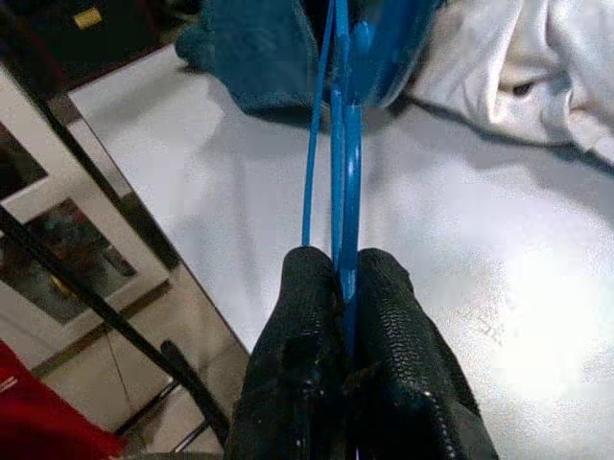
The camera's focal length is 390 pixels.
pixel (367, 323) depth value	2.8 inches
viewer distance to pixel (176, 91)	14.6 inches
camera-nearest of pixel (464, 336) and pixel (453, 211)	Pixel (464, 336)
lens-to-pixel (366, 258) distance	3.3 inches
